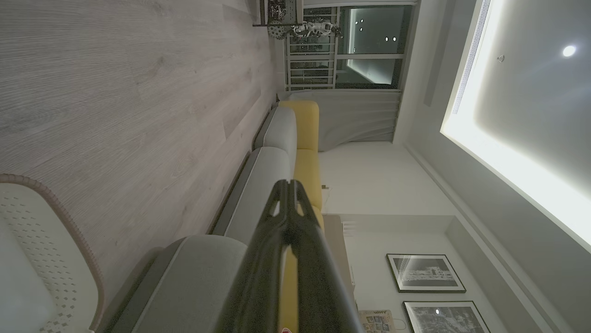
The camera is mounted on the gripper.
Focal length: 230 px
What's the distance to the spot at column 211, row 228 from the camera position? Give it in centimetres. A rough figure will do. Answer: Roughly 119 cm.
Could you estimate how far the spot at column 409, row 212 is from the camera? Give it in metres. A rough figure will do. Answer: I'd say 2.54 m.
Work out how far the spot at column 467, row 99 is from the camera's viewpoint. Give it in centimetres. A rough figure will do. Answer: 294 cm or so.
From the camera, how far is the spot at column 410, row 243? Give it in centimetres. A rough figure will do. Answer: Approximately 251 cm.
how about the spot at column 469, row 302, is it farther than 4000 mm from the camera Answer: no
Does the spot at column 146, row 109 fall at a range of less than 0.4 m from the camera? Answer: no
